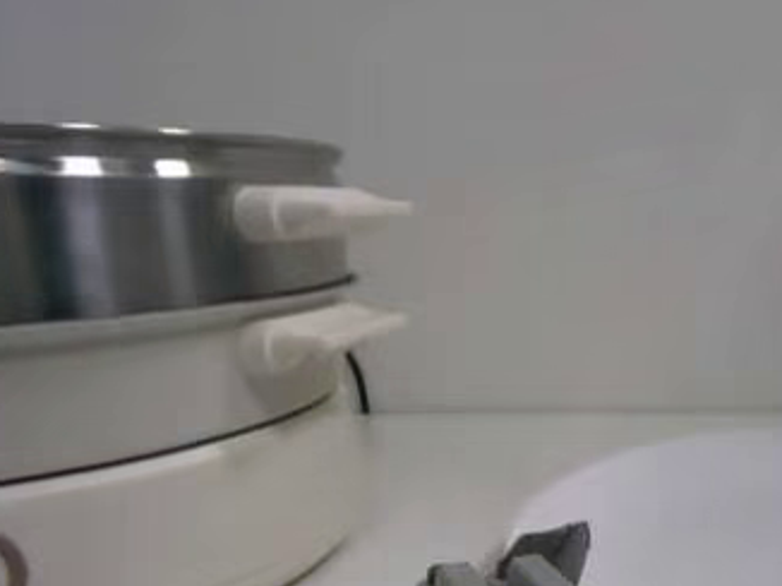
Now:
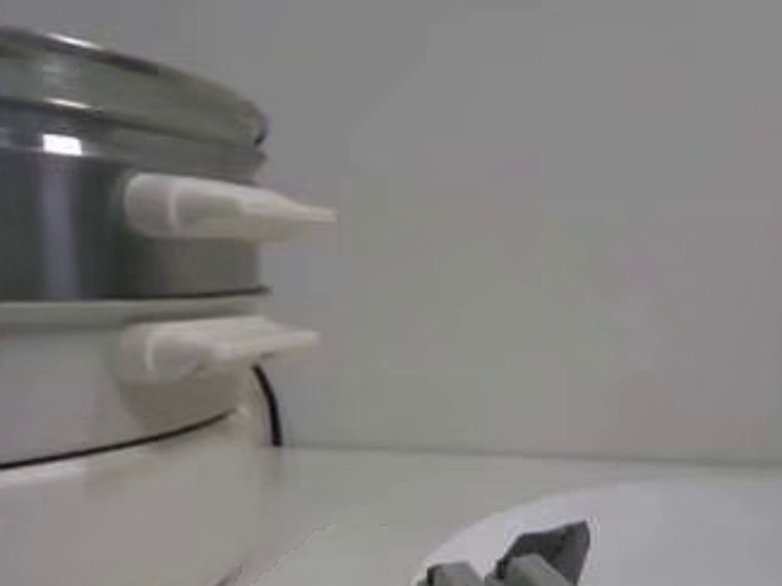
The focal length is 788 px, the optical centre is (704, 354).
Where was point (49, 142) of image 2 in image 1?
[163, 168]
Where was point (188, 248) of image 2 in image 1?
[288, 249]
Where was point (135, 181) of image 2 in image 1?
[241, 194]
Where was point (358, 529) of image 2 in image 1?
[450, 489]
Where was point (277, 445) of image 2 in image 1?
[365, 413]
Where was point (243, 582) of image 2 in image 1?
[356, 542]
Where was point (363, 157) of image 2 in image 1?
[422, 136]
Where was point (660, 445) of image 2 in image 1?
[722, 395]
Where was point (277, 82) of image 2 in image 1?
[336, 69]
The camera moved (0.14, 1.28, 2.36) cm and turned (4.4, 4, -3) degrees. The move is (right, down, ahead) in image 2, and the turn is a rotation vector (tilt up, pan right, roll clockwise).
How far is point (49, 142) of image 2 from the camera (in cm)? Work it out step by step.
Same point in image 1: (163, 168)
Lens distortion: too large to triangulate
Depth by eye ~ 28.1 cm
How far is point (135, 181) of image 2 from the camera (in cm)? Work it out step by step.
Same point in image 1: (241, 194)
Lens distortion: small
Without the rotation = (241, 194) rotated by (-4.4, -4, 3) degrees = (179, 224)
Shift in x = 179 - 135 = 44 px
Pixels from centre = 179 - 704 = -525 px
Depth = (focal length * move right - pixels from centre * move ahead) / shift = (788 * 0.14 - (-525) * 2.36) / 44 = (110.32 - (-1239)) / 44 = 1349.32 / 44 = 30.7 cm
